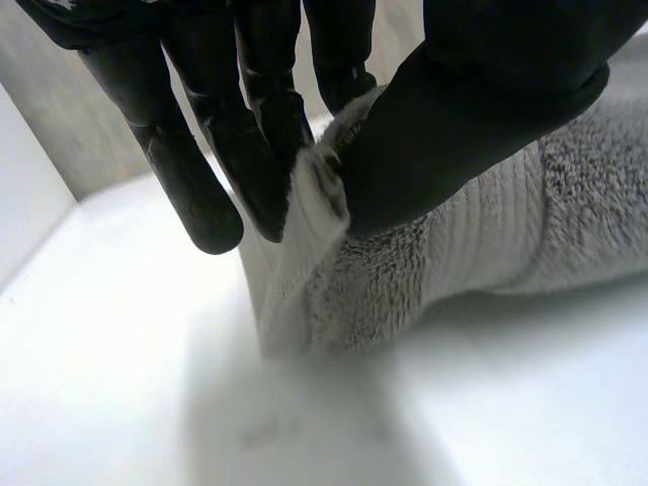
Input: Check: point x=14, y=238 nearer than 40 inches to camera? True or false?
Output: true
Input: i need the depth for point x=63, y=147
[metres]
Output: I'd estimate 0.597 metres.
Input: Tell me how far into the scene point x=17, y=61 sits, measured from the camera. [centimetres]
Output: I'd say 54.6 centimetres.
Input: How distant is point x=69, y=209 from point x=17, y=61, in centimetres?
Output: About 21.0 centimetres, straight-line.
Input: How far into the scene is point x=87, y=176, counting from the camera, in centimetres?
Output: The camera is 61.9 centimetres from point x=87, y=176.
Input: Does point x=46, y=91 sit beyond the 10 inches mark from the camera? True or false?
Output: true
